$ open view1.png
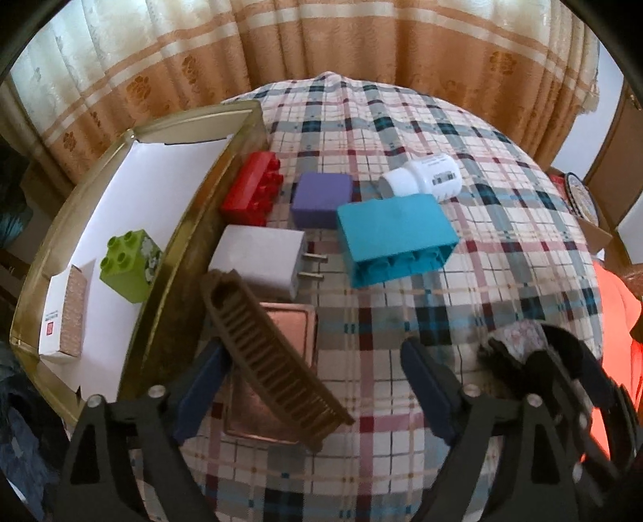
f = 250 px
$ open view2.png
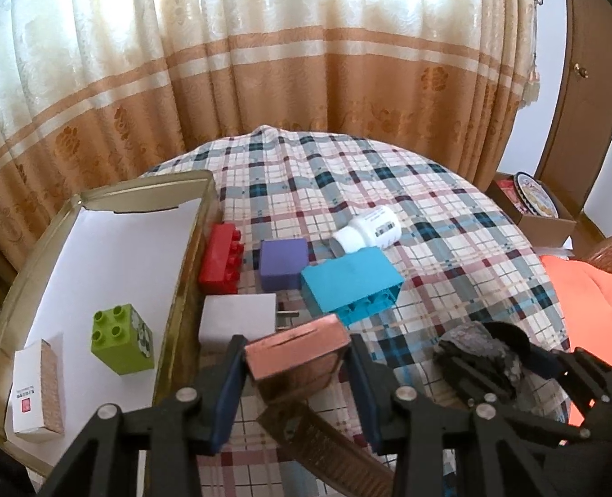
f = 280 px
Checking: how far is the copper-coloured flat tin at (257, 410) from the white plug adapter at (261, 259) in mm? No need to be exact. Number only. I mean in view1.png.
80
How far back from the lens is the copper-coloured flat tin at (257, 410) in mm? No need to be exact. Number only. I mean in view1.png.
104
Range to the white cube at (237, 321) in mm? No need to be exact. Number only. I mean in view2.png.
173
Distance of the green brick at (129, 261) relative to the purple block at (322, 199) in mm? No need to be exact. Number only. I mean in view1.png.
127
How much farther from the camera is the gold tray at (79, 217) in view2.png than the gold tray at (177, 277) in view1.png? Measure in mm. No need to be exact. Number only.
144
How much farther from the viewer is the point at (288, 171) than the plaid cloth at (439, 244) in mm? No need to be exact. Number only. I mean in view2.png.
92
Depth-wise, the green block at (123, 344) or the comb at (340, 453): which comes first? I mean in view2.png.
comb
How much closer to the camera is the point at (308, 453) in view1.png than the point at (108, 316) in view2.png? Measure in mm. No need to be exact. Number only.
41
